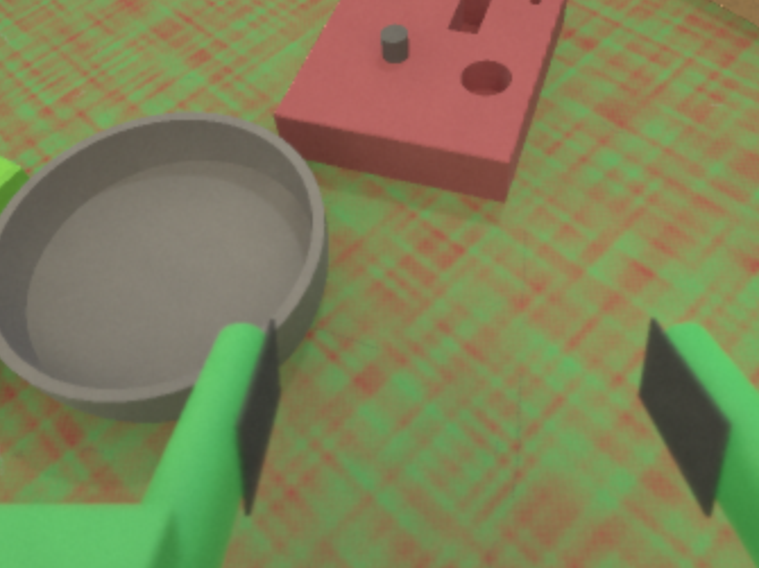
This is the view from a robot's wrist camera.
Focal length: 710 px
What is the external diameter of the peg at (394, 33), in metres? 0.009 m.
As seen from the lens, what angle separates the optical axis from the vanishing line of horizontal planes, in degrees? 58°.
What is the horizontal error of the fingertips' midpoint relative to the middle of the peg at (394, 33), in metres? 0.132 m.
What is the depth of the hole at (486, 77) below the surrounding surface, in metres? 0.012 m.
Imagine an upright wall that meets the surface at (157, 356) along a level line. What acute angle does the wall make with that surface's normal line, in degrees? 0°.
